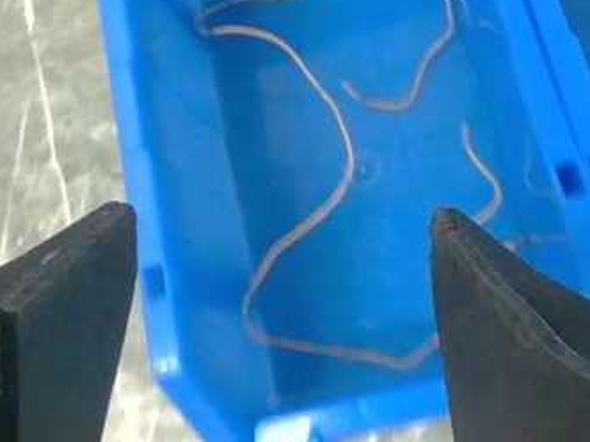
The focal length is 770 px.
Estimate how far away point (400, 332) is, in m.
0.35
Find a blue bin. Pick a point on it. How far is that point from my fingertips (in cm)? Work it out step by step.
Where the fingertips would meet: pixel (279, 223), depth ≈ 14.9 cm
Blue bin: pixel (235, 155), depth ≈ 38.3 cm
Ahead = object depth - fingertip depth = 38.3 - 14.9 = 23.4 cm
Right of the fingertips ≈ -3.1 cm
Down from the fingertips ≈ -0.4 cm
Total distance = √(ahead² + right² + down²) = √(23.4² + (-3.1)² + (-0.4)²) = 23.6 cm
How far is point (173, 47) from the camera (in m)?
0.34
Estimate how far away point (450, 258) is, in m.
0.13
